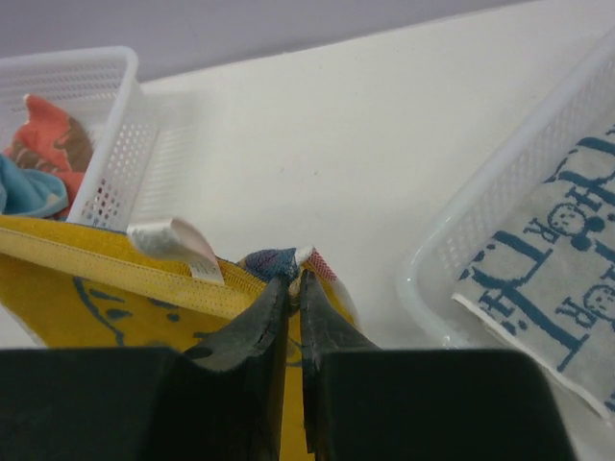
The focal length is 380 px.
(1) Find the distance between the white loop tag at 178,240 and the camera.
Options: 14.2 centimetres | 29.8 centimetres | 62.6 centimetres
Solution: 14.2 centimetres
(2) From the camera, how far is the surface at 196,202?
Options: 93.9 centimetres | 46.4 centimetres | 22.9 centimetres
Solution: 46.4 centimetres
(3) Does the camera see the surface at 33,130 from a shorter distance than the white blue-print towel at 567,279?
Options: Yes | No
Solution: No
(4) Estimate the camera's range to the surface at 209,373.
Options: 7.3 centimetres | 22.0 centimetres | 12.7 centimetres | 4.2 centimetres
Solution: 4.2 centimetres
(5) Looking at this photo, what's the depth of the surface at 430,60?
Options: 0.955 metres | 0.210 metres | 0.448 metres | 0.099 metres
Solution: 0.448 metres
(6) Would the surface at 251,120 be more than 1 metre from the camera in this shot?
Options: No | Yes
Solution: No
